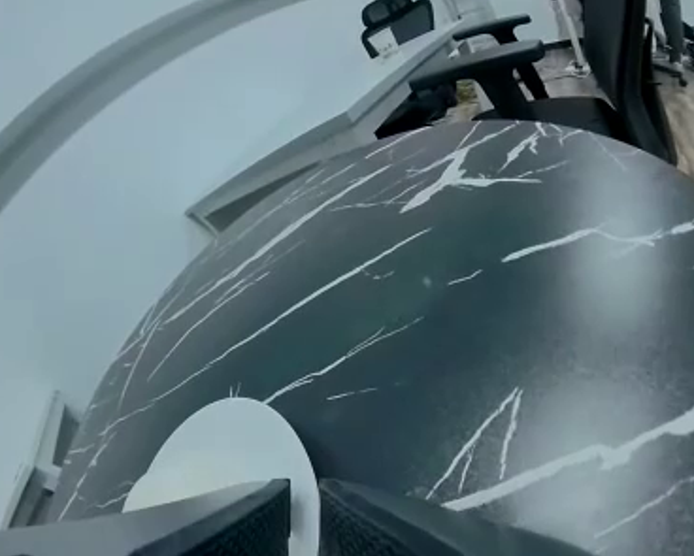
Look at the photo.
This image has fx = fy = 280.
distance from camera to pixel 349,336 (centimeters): 16
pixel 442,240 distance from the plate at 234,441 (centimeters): 16
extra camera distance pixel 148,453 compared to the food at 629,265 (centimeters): food not visible
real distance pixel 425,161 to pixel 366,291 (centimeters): 16
